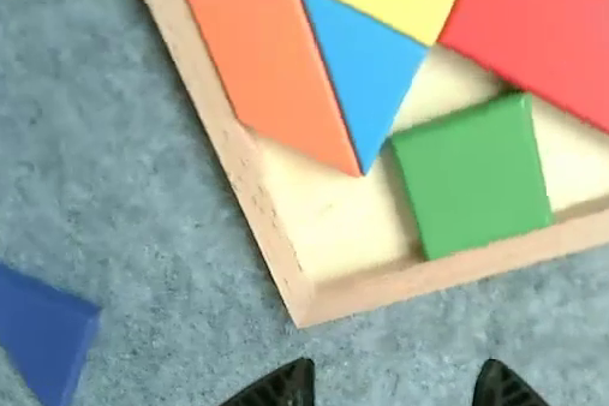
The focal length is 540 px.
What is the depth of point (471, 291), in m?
0.165
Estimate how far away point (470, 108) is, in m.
0.138
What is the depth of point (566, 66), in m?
0.130
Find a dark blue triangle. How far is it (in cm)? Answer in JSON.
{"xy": [29, 327], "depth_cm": 16.9}
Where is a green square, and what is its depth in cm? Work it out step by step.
Position in the image: (473, 173)
Opposite edges: (409, 197), (538, 155)
Span in the image = √((538 − 409)² + (197 − 155)²) = 136 px
True span ≈ 3.4 cm
Distance = focal length × true span ÷ span in the image = 540 × 3.4 ÷ 136 = 13.5 cm
